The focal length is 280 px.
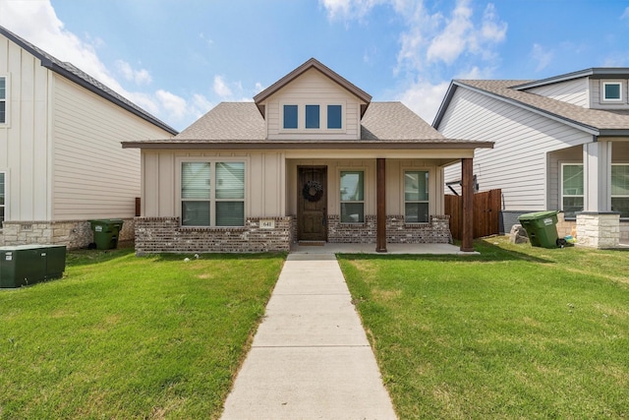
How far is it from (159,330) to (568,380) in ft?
13.2

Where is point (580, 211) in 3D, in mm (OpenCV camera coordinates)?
(8579, 63, 9023)

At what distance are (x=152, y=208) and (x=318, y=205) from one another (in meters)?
5.02

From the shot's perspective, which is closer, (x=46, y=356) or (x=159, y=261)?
(x=46, y=356)

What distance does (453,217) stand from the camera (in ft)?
36.0

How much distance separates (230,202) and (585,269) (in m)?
8.61

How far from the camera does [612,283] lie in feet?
16.2

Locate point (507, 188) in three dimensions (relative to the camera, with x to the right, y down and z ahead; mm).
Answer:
(8094, -906, 11719)

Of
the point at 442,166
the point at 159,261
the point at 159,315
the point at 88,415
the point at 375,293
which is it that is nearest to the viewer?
the point at 88,415

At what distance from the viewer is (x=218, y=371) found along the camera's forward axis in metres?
2.50

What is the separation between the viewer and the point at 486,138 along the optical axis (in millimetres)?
12945

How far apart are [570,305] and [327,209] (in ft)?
21.5

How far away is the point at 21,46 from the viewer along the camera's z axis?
841 centimetres

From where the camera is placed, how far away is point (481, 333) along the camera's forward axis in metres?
3.15

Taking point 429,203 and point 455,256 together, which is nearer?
point 455,256

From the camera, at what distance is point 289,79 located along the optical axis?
817cm

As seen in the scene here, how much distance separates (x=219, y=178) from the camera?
7918 millimetres

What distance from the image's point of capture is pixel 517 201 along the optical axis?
36.6ft

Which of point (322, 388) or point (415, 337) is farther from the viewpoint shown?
point (415, 337)

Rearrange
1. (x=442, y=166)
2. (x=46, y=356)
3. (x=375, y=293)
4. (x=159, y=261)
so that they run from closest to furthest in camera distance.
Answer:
1. (x=46, y=356)
2. (x=375, y=293)
3. (x=159, y=261)
4. (x=442, y=166)

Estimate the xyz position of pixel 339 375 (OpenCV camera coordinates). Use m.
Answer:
(0.23, 1.50, 2.55)

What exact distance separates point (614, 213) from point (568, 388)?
9.29 meters

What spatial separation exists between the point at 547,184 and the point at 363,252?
7.65 meters
